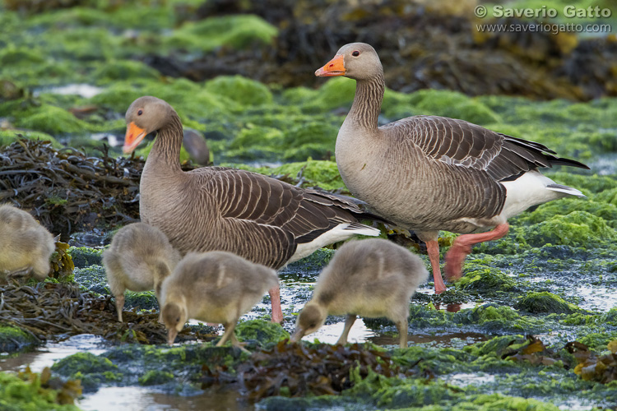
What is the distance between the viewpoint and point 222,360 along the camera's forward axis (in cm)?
1082

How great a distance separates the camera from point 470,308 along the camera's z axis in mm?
13945

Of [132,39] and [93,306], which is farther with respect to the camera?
[132,39]

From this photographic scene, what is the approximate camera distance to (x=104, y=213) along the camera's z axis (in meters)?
18.1

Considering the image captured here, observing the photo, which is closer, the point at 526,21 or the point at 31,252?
the point at 31,252

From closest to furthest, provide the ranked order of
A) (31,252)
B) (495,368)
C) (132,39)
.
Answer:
(495,368), (31,252), (132,39)

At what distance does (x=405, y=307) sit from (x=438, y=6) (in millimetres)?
33339

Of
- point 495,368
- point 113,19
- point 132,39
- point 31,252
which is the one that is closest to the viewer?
point 495,368

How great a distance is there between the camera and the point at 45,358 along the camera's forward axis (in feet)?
36.5

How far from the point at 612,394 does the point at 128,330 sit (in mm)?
3774

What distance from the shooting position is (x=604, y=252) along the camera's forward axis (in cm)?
1744

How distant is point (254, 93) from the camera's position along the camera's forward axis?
109 feet

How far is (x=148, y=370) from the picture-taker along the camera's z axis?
10742 mm

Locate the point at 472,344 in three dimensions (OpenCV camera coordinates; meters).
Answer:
(1.28, 1.09, 12.37)

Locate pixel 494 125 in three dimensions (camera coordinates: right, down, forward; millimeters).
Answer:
(3376, -1459, 28797)

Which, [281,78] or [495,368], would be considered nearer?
[495,368]

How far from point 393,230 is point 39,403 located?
9.17 meters

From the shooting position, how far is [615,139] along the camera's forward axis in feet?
93.6

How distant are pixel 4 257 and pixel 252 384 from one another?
147 inches

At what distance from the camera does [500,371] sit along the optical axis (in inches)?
436

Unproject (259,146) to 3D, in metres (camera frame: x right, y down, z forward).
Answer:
(-0.81, -0.97, 26.14)

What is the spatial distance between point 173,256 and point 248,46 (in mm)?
31620

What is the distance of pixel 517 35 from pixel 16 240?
25846 millimetres
